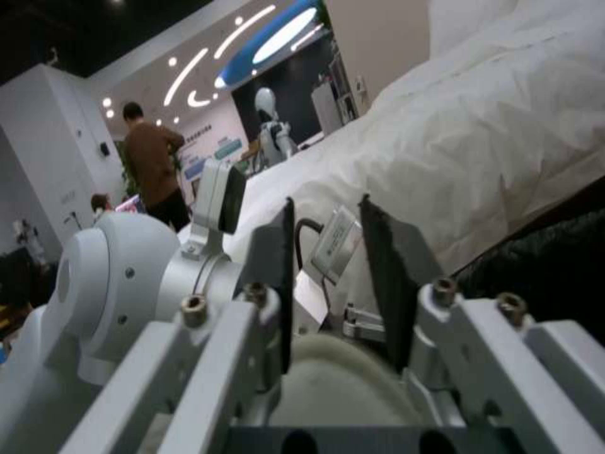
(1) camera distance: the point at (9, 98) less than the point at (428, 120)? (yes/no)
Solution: no
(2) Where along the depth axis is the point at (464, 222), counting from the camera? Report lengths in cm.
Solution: The point at (464, 222) sits about 55.0 centimeters away.
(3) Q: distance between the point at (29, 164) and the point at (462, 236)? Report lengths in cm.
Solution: approx 583.0 centimeters
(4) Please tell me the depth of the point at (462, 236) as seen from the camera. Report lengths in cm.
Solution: Its depth is about 55.3 centimeters.
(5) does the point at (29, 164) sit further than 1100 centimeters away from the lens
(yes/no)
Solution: no
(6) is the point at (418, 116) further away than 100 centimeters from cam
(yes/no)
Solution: no
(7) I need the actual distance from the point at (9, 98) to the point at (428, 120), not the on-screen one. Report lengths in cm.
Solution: That's roughly 587.6 centimeters.
